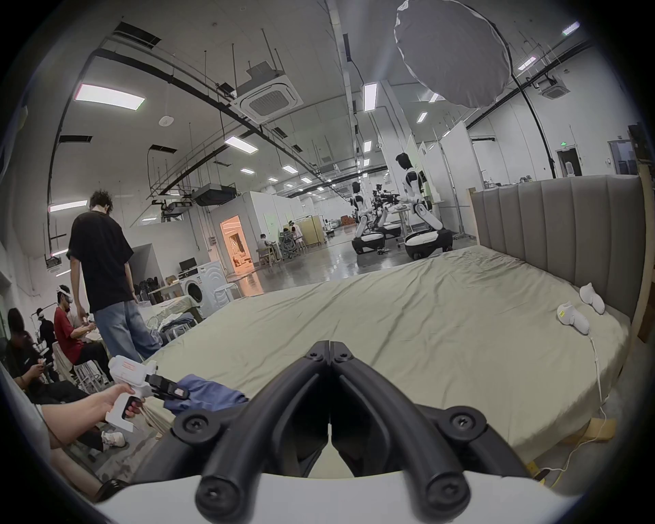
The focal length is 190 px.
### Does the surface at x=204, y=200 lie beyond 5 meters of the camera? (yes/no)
Yes

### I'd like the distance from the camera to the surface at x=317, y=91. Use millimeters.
4813

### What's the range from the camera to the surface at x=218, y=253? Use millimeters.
7947

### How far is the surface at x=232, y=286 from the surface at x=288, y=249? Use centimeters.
475.9

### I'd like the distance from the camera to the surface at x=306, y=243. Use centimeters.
825.3

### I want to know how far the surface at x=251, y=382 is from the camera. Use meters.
0.472

